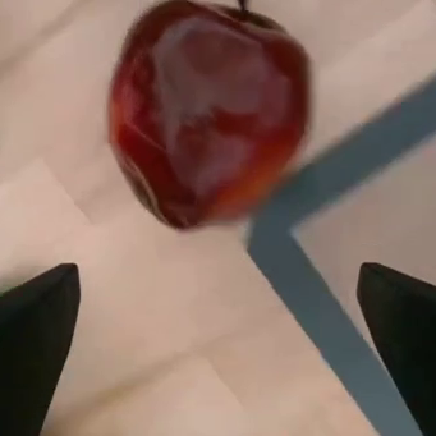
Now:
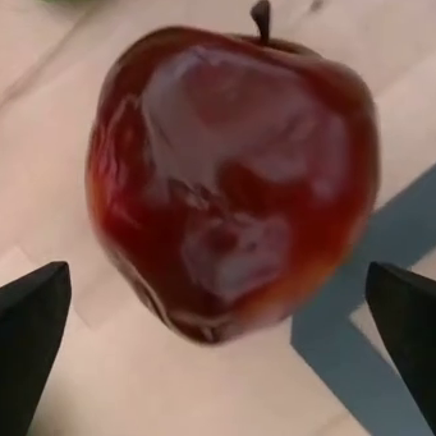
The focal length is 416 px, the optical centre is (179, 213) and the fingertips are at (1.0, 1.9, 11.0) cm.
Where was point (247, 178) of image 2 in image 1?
[218, 113]
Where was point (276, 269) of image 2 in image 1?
[233, 176]
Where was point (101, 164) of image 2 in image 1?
[124, 91]
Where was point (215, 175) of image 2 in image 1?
[200, 107]
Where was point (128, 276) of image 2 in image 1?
[131, 179]
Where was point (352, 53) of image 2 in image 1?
[313, 27]
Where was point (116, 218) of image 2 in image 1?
[131, 130]
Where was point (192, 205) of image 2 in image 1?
[182, 127]
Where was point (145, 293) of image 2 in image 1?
[142, 191]
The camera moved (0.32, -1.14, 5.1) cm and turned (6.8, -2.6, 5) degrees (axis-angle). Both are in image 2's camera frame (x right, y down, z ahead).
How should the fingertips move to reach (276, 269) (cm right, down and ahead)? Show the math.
Match in image 1: (233, 176)
Lens distortion: small
With the camera's turn undone = (233, 176) rotated by (-6.8, 2.6, -5) degrees = (251, 220)
Shift in y = 220 − 269 = -49 px
Pixels from centre = 220 − 213 = 7 px
Depth = (focal length × move down − pixels from centre × move ahead) / shift = (416 × (-1.14) − 7 × 5.1) / (-49) = (-474.24 − 35.7) / (-49) = -509.94 / (-49) = 10.4 cm
Right of the camera = (x − centre x) × depth / focal length = (276 − 179) × 10.4 / 416 = 2.4 cm
Down from the camera = (y − centre y) × depth / focal length = (269 − 213) × 10.4 / 416 = 1.4 cm
Offset = (right, down, depth) − fingertips = (2.4, 1.4, 10.4) − (1.0, 1.9, 11.0) = (1.4, -0.5, -0.6) cm
Would the fingertips close on that exact spot? yes
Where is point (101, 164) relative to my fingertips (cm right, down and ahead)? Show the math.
Match in image 1: (124, 91)
Lens distortion: small
With the camera's turn undone = (124, 91) rotated by (-6.8, 2.6, -5) degrees = (136, 148)
Shift in x = 136 − 101 = 35 px
Pixels from centre = 136 − 179 = -43 px
Depth = (focal length × move right − pixels from centre × move ahead) / shift = (416 × 0.32 − (-43) × 5.1) / 35 = (133.12 − (-219.3)) / 35 = 352.42 / 35 = 10.1 cm
Right of the camera = (x − centre x) × depth / focal length = (101 − 179) × 10.1 / 416 = -1.9 cm
Down from the camera = (y − centre y) × depth / focal length = (164 − 213) × 10.1 / 416 = -1.2 cm
Offset = (right, down, depth) − fingertips = (-1.9, -1.2, 10.1) − (1.0, 1.9, 11.0) = (-2.9, -3.1, -0.9) cm
Would the fingertips close on that exact spot? no
